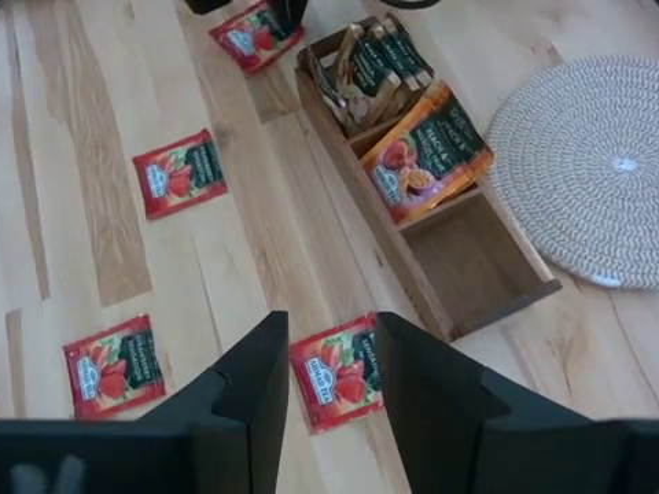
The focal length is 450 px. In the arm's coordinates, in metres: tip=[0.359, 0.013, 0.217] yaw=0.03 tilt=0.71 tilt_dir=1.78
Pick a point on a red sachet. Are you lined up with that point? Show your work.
Red sachet: at (332, 371)
Spot straight below the gripper: (349, 379)
Offset right in the picture ≈ -0.012 m
Offset up in the picture ≈ 0.005 m
Picture right, in the arm's axes = (cos(yaw), sin(yaw)) = (cos(0.03), sin(0.03)) = (1.000, 0.030)
Picture up, in the arm's axes = (-sin(yaw), cos(yaw)) = (-0.030, 1.000)
Move = offset right * picture right + offset up * picture up = -0.012 * (1.000, 0.030) + 0.005 * (-0.030, 1.000) = (-0.012, 0.005) m
Goal = tip + move = (0.359, 0.013) + (-0.012, 0.005) = (0.347, 0.018) m
Distance to move = sqrt((-0.012)^2 + 0.005^2) = 0.013 m
Lined up (within 0.02 m)? 0.013 < 0.02, so yes
